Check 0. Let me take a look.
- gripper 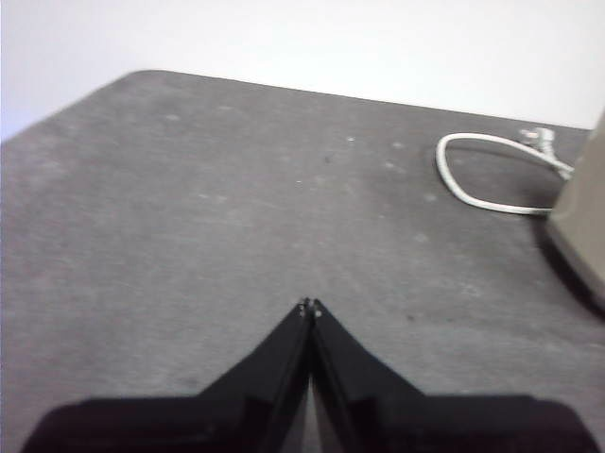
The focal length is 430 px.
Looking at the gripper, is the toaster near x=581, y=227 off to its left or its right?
right
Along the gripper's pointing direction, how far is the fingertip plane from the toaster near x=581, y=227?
around 21.0cm
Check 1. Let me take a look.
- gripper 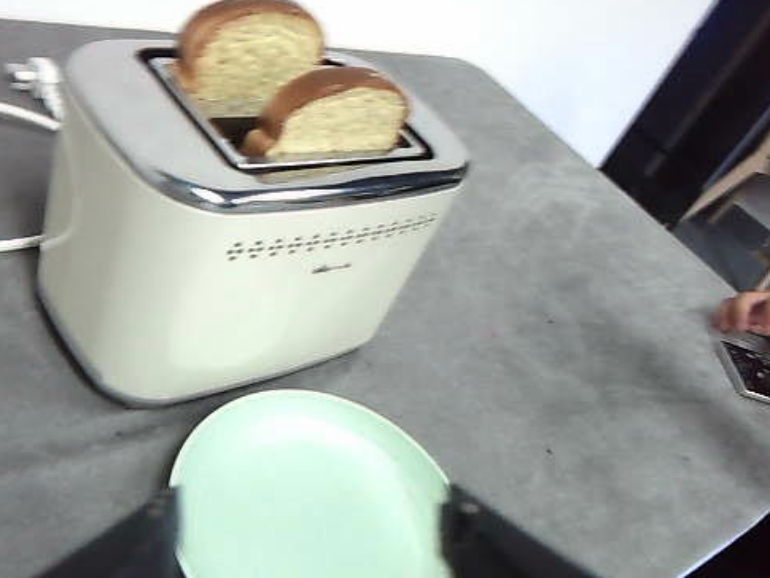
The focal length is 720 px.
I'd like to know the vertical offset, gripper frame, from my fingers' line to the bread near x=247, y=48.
up by 9.6cm
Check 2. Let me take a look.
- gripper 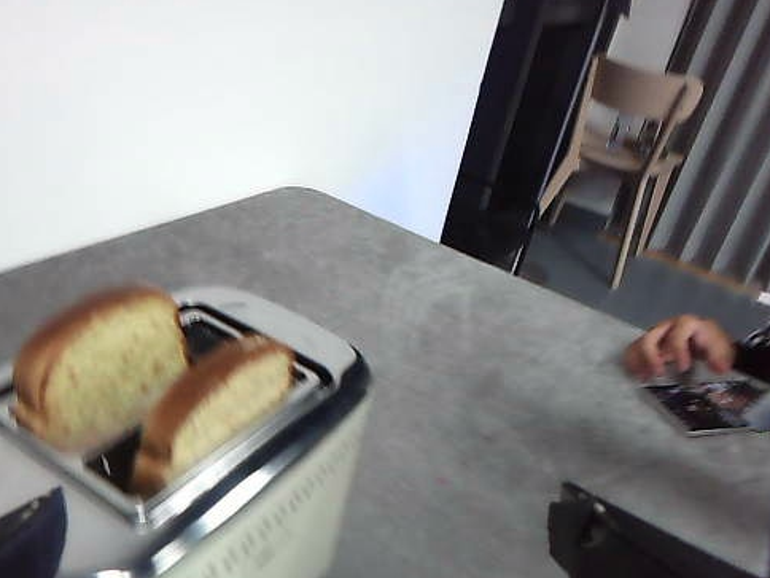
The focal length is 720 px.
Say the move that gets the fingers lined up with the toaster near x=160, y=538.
left by 6.6cm and down by 10.9cm
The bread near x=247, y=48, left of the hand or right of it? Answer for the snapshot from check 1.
left
